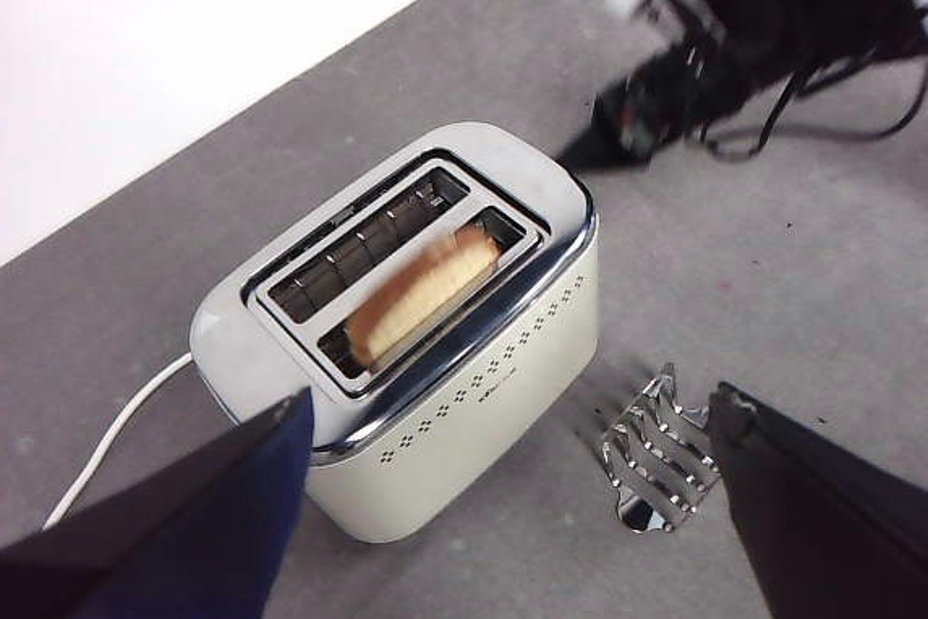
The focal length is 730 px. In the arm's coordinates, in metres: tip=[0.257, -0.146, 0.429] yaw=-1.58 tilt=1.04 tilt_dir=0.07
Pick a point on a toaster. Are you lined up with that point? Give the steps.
Toaster: pixel (408, 430)
Spot straight below the gripper: below the image
Offset right in the image ≈ -0.093 m
Offset up in the image ≈ 0.126 m
Image right, in the arm's axes = (cos(yaw), sin(yaw)) = (cos(-1.58), sin(-1.58)) = (-0.009, -1.000)
Image up, in the arm's axes = (-sin(yaw), cos(yaw)) = (1.000, -0.009)
Move = offset right · image right + offset up · image up = -0.093 · (-0.009, -1.000) + 0.126 · (1.000, -0.009) = (0.127, 0.092) m
New position = tip + move = (0.257, -0.146) + (0.127, 0.092) = (0.384, -0.054) m
Length of the move = √(0.127² + 0.092²) = 0.157 m
Lined up (within 0.02 m)? 0.157 ≥ 0.02, so no
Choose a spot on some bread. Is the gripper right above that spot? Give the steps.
Bread: pixel (462, 256)
Spot straight below the gripper: below the image
Offset right in the image ≈ -0.058 m
Offset up in the image ≈ 0.213 m
Image right, in the arm's axes = (cos(yaw), sin(yaw)) = (cos(-1.58), sin(-1.58)) = (-0.009, -1.000)
Image up, in the arm's axes = (-sin(yaw), cos(yaw)) = (1.000, -0.009)
Move = offset right · image right + offset up · image up = -0.058 · (-0.009, -1.000) + 0.213 · (1.000, -0.009) = (0.214, 0.056) m
New position = tip + move = (0.257, -0.146) + (0.214, 0.056) = (0.471, -0.090) m
Length of the move = √(0.214² + 0.056²) = 0.221 m
Lined up (within 0.02 m)? 0.221 ≥ 0.02, so no
